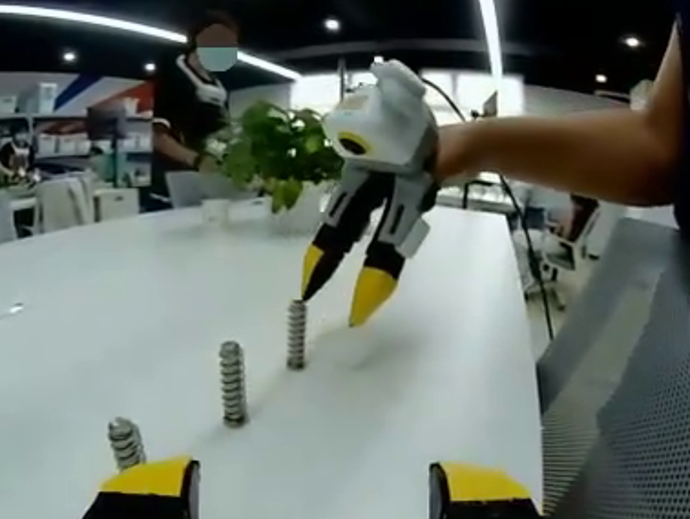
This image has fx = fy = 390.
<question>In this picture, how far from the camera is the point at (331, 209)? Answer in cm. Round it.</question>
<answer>34 cm</answer>
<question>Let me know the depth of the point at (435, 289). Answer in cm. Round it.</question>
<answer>55 cm</answer>
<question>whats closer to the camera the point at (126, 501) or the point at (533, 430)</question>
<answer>the point at (126, 501)</answer>
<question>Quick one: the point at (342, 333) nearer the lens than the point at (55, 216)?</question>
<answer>yes</answer>
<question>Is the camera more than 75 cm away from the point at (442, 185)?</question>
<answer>no</answer>
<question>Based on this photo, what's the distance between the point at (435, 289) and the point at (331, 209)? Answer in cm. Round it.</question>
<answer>27 cm</answer>
